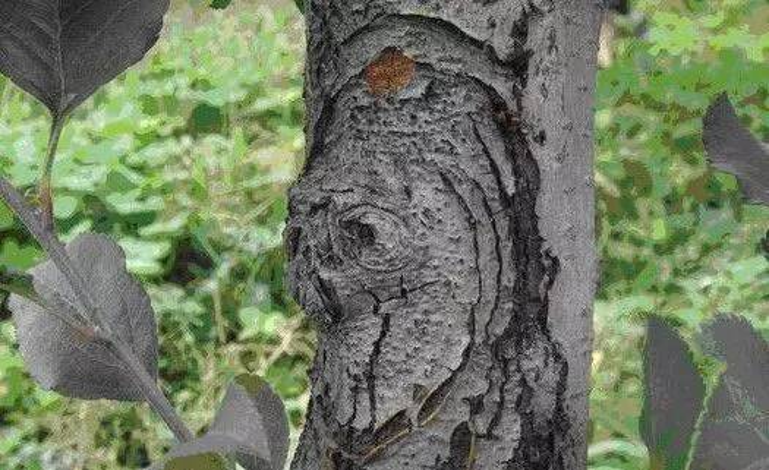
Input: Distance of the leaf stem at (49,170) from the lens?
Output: Depth: 48.5 cm.
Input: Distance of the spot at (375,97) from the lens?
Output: Depth: 51.3 cm.
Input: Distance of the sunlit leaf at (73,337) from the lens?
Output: Depth: 51.4 cm.
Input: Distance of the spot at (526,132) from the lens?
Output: Depth: 50.9 cm.
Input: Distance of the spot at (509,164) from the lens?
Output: Depth: 50.9 cm.
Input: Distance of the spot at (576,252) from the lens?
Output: Depth: 52.4 cm.
